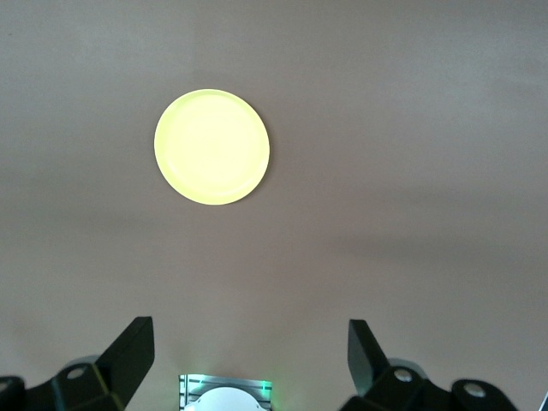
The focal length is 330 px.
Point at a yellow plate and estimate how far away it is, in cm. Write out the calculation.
Position in the image: (211, 149)
Edge pixels: (170, 105), (253, 188)
Size in pixels = sqrt((253 - 170)**2 + (188 - 105)**2) = 117 px
True size ~ 18.6 cm
Depth = focal length * true size / size in pixels = 330 * 18.6 / 117 = 52.5 cm
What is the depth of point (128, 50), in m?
0.507
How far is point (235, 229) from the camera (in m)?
0.591
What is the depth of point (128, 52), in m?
0.508
